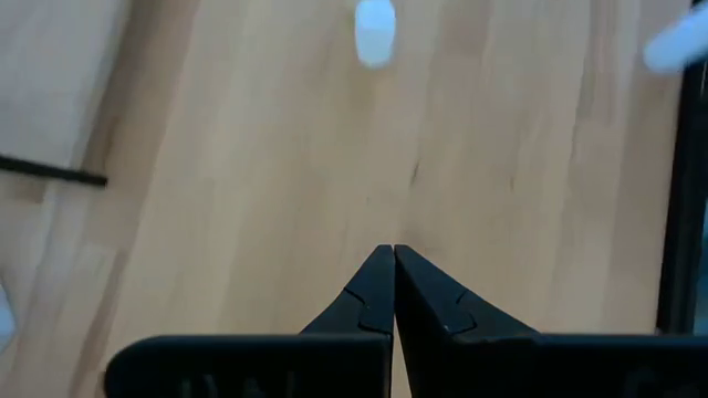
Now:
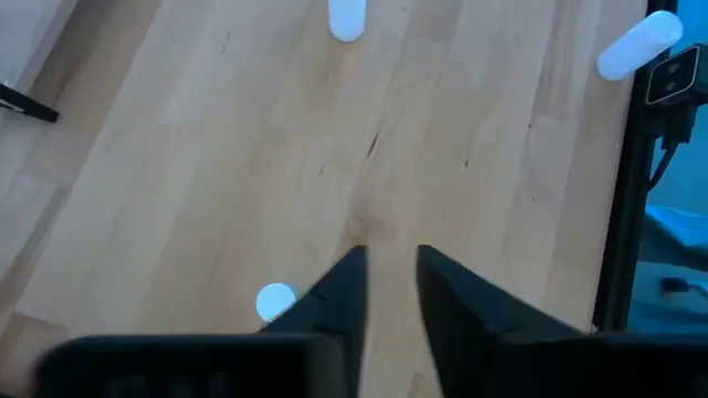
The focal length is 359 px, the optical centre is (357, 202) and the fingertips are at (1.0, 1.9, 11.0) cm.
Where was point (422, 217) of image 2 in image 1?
[471, 237]
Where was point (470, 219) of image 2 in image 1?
[520, 235]
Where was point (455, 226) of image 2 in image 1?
[505, 243]
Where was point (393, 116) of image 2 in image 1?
[430, 140]
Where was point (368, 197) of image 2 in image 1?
[417, 223]
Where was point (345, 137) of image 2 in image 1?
[386, 167]
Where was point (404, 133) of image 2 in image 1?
[444, 156]
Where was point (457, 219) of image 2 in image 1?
[507, 236]
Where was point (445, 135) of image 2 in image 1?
[486, 153]
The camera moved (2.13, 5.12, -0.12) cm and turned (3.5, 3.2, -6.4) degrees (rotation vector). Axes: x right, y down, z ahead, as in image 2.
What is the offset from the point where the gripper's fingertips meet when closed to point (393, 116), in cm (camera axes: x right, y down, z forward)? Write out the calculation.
Match in image 1: (430, 140)
Lens distortion: small
Corrected for the turn = (430, 140) rotated by (-3.5, -3.2, 6.4) degrees = (414, 170)
Shift in y = 170 − 116 = 54 px
Pixels from centre = 170 − 202 = -32 px
Depth = (focal length × move down − pixels from centre × move ahead) ÷ shift = (359 × 5.12 − (-32) × (-0.12)) ÷ 54 = (1838.08 − 3.84) ÷ 54 = 1834.24 ÷ 54 = 34.0 cm
Right of the camera = (x − centre x) × depth ÷ focal length = (393 − 357) × 34.0 ÷ 359 = 3.4 cm
Down from the camera = (y − centre y) × depth ÷ focal length = (116 − 202) × 34.0 ÷ 359 = -8.1 cm
From the fingertips = (right, down, depth) − fingertips = (3.4, -8.1, 34.0) − (1.0, 1.9, 11.0) = (2.4, -10.0, 23.0) cm
Between the fingers? no
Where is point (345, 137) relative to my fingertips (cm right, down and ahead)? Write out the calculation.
Match in image 1: (386, 167)
Lens distortion: small
Corrected for the turn = (386, 167) rotated by (-3.5, -3.2, 6.4) degrees = (368, 191)
Shift in y = 191 − 137 = 54 px
Pixels from centre = 191 − 202 = -11 px
Depth = (focal length × move down − pixels from centre × move ahead) ÷ shift = (359 × 5.12 − (-11) × (-0.12)) ÷ 54 = (1838.08 − 1.32) ÷ 54 = 1836.76 ÷ 54 = 34.0 cm
Right of the camera = (x − centre x) × depth ÷ focal length = (345 − 357) × 34.0 ÷ 359 = -1.1 cm
Down from the camera = (y − centre y) × depth ÷ focal length = (137 − 202) × 34.0 ÷ 359 = -6.2 cm
From the fingertips = (right, down, depth) − fingertips = (-1.1, -6.2, 34.0) − (1.0, 1.9, 11.0) = (-2.1, -8.1, 23.0) cm
Between the fingers? no
